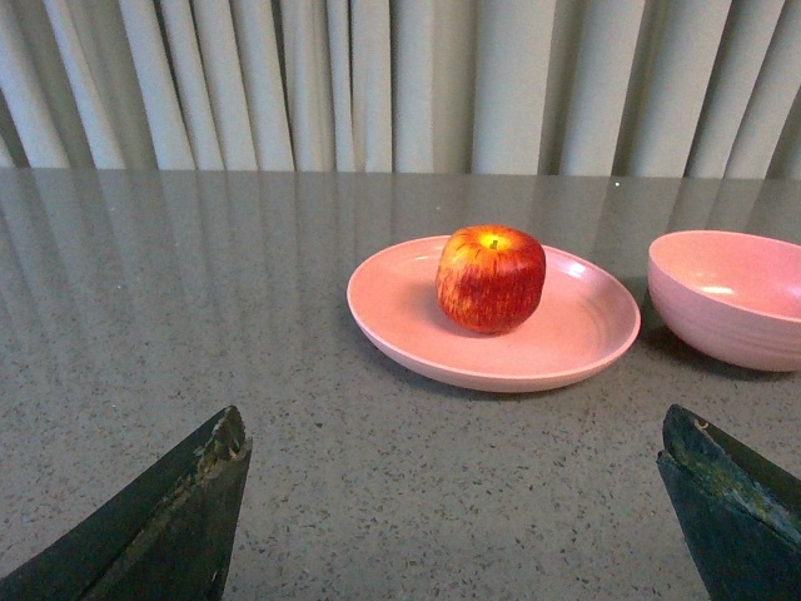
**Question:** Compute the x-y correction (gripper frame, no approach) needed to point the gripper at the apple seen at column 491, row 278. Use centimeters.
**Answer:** 4.6 cm right, 6.5 cm down

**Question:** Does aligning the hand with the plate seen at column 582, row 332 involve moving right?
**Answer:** yes

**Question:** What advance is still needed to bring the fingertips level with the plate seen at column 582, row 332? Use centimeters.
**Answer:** 20.6 cm

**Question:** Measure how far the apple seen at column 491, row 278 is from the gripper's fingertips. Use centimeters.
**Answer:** 20.6 cm

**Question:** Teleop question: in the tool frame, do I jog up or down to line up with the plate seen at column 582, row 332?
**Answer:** down

